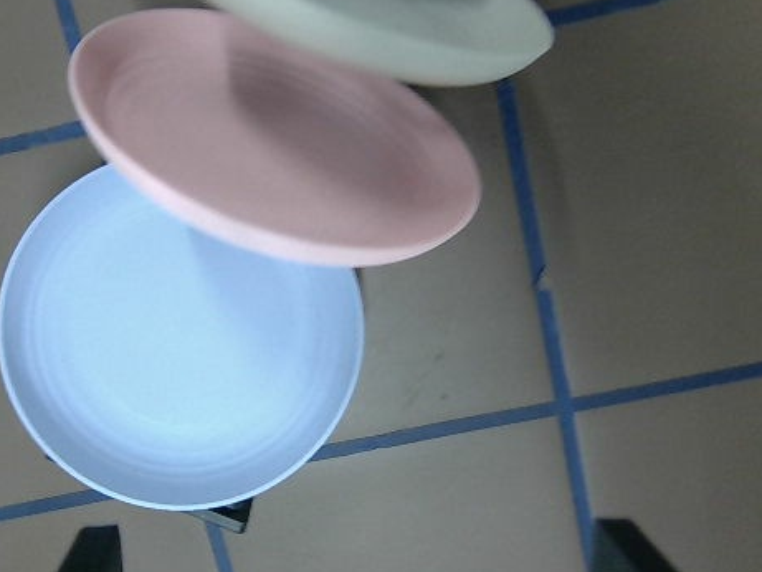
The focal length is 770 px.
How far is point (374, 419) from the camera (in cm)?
49.7
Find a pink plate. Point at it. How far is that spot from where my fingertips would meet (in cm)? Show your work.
Where the fingertips would meet: at (349, 542), depth ~ 16.0 cm
Pink plate: at (295, 156), depth ~ 37.3 cm
Ahead = object depth - fingertip depth = 37.3 - 16.0 = 21.3 cm
Right of the fingertips ~ -1.0 cm
Down from the fingertips ~ -11.2 cm
Total distance = sqrt(ahead**2 + right**2 + down**2) = sqrt(21.3**2 + (-1.0)**2 + (-11.2)**2) = 24.1 cm
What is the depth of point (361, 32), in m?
0.298
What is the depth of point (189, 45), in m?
0.398
